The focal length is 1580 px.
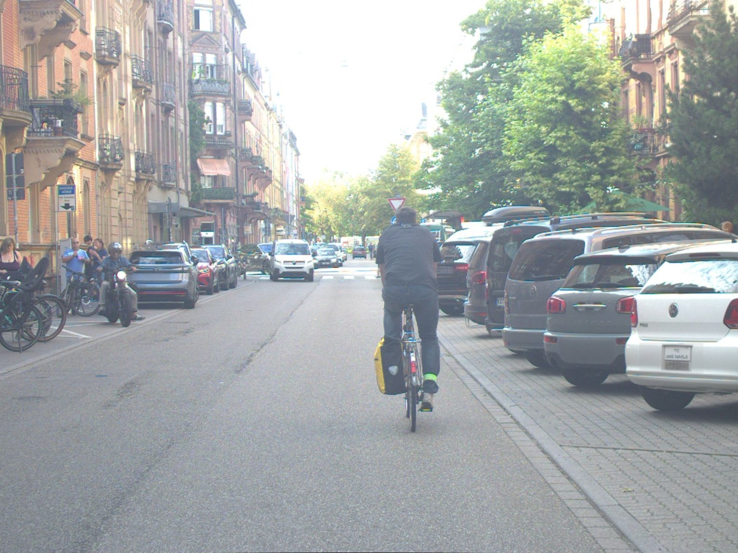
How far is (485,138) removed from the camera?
67440 mm

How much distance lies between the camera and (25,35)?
3820cm

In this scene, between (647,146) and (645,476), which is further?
(647,146)

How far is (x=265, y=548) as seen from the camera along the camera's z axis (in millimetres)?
7962

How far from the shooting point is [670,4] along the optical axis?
195 ft

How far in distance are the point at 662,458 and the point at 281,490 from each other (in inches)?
110

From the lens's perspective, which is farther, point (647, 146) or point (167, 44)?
point (167, 44)

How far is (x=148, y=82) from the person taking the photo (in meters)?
59.9

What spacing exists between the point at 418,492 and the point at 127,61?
4511 centimetres

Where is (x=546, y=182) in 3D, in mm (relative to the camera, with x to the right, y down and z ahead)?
(6991, -3690, 62208)

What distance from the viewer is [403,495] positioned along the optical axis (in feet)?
31.9

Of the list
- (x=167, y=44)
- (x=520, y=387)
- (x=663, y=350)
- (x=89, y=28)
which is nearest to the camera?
(x=663, y=350)

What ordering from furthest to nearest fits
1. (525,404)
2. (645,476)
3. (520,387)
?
(520,387), (525,404), (645,476)

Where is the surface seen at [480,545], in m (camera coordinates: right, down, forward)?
(0.58, 1.38, 8.13)

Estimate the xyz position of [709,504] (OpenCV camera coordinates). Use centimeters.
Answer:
(195, 130, 906)

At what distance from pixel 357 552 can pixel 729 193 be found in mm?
29877

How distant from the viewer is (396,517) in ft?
29.1

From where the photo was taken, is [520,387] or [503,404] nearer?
[503,404]

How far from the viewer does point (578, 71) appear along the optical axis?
5413 cm

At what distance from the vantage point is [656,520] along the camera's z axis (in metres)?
8.70

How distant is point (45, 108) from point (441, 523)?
1295 inches

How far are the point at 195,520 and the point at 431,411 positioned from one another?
168 inches

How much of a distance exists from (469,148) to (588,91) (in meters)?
20.6
